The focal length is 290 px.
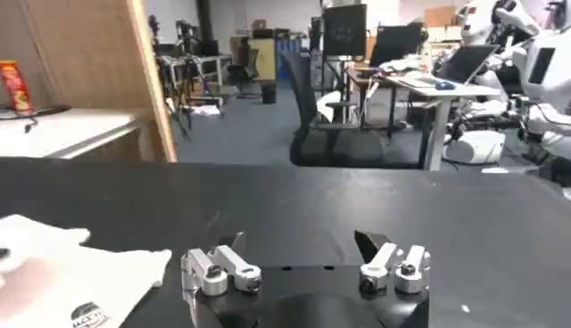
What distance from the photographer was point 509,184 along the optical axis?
521 mm

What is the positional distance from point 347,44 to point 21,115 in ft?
6.530

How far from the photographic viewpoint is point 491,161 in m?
2.563

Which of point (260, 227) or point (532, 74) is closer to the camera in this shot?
point (260, 227)

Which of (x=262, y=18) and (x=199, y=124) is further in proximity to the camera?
(x=262, y=18)

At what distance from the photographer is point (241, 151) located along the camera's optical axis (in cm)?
312.0

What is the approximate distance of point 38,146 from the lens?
846 millimetres

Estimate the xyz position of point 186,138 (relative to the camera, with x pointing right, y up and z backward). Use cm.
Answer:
(-124.8, 36.2, -359.5)

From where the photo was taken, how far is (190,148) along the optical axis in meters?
3.254

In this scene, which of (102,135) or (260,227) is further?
(102,135)

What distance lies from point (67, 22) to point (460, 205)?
5.620ft

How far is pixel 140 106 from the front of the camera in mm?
1454

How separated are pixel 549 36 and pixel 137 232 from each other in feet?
6.278

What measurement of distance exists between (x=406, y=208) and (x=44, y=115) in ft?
4.976

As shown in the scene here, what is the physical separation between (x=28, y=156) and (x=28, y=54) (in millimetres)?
979

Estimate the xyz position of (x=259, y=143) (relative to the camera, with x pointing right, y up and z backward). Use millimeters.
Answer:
(-326, 272, -3327)

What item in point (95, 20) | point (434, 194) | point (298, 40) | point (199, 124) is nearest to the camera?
point (434, 194)

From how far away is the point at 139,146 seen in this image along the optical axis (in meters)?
1.305

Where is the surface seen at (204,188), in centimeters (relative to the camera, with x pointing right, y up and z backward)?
(-15.7, -3.9, -55.0)

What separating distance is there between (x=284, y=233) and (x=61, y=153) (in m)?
0.808

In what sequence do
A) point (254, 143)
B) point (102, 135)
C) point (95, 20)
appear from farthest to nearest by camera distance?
point (254, 143), point (95, 20), point (102, 135)

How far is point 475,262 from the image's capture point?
344 millimetres

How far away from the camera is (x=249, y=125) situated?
4.065 m
